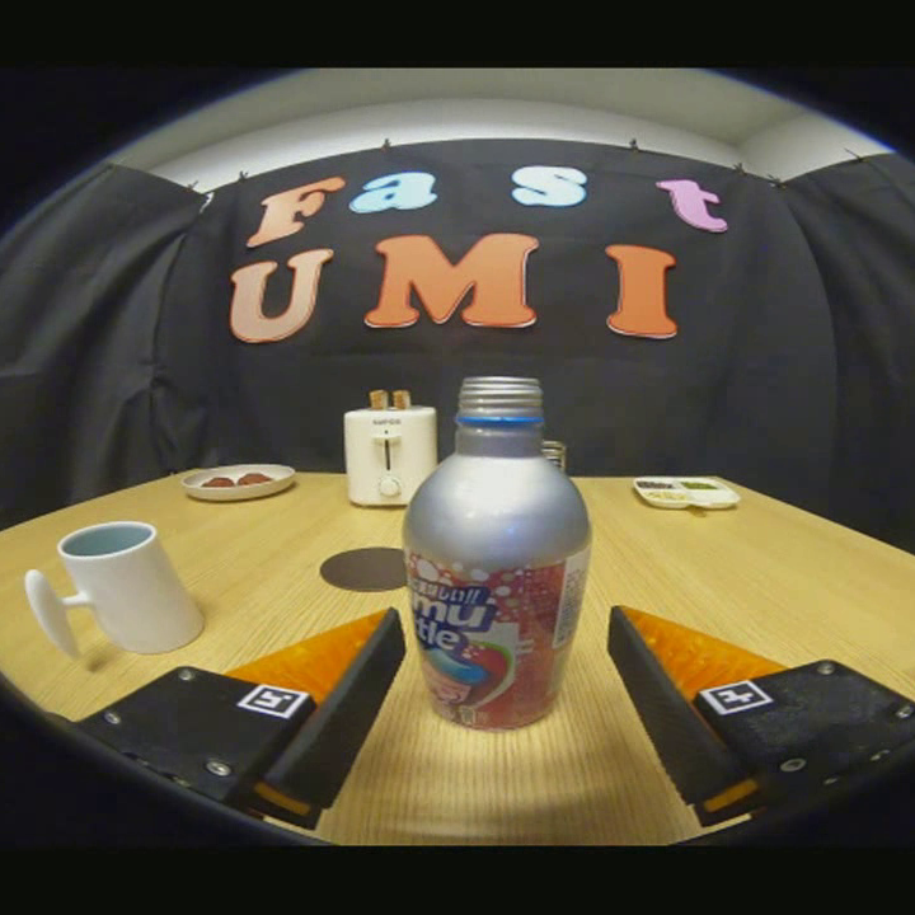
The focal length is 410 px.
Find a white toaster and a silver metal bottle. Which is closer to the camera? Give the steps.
White toaster: at (390, 453), depth ≈ 60.2 cm
Silver metal bottle: at (497, 559), depth ≈ 13.4 cm
Depths: 13.4 < 60.2
Closer to the camera: silver metal bottle
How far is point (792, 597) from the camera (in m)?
0.285
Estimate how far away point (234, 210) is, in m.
0.736
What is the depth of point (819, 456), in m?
0.818
